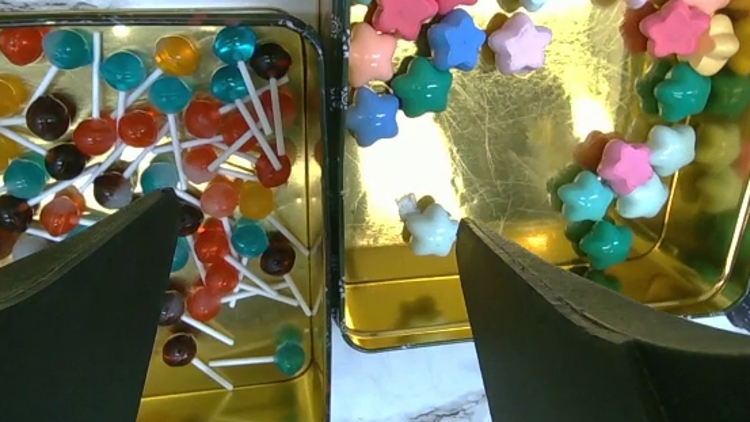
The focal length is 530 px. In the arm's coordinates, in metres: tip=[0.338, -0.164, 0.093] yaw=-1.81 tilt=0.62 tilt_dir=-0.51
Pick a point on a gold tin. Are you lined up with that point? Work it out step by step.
Gold tin: at (483, 156)
Where the gripper would land if lowered straight down: (289, 171)
Offset right in the picture ≈ 0.085 m
Offset up in the picture ≈ -0.002 m
Picture right, in the arm's axes = (cos(yaw), sin(yaw)) = (cos(-1.81), sin(-1.81)) = (-0.237, -0.972)
Picture up, in the arm's axes = (-sin(yaw), cos(yaw)) = (0.972, -0.237)
Move = offset right × picture right + offset up × picture up = 0.085 × (-0.237, -0.972) + (-0.002) × (0.972, -0.237) = (-0.022, -0.082) m
Target = tip + move = (0.338, -0.164) + (-0.022, -0.082) = (0.316, -0.246) m
Length of the move = √((-0.022)² + (-0.082)²) = 0.085 m
Lined up (within 0.02 m)? 0.085 ≥ 0.02, so no
